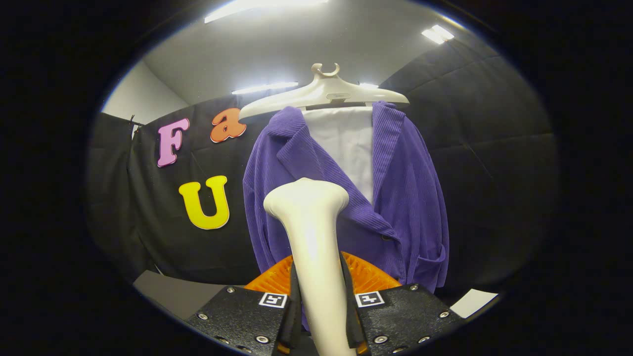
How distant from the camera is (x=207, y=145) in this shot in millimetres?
695

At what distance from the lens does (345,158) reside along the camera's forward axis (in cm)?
24.8

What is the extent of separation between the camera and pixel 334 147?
247 mm

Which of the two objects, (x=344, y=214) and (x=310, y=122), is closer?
(x=344, y=214)

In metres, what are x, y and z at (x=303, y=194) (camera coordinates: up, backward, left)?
(-0.011, -0.154, 0.016)

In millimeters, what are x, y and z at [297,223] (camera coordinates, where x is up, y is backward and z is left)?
(-38, -134, 20)

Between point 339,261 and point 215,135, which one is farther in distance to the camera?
point 215,135

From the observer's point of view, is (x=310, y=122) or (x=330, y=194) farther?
(x=310, y=122)

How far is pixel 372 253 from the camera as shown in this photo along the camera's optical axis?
8.94 inches

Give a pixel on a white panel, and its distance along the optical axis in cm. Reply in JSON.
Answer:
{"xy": [346, 143], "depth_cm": 25.2}

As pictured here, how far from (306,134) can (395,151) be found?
14.1cm

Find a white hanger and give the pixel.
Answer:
(324, 91)

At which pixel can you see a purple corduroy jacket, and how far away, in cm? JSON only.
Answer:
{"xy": [410, 198], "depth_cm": 23.8}

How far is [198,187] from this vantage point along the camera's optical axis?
66.8 centimetres

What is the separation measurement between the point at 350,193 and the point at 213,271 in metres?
0.904

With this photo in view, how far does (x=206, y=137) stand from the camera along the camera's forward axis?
69.5 cm

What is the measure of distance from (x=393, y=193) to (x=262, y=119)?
28.2 cm

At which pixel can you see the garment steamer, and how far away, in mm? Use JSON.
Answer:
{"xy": [311, 232], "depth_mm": 127}

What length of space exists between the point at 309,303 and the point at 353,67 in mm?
2357

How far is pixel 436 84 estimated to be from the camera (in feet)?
1.467

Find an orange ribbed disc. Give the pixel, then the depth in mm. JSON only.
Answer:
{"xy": [368, 277], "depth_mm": 91}

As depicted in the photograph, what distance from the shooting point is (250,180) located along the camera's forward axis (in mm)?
234
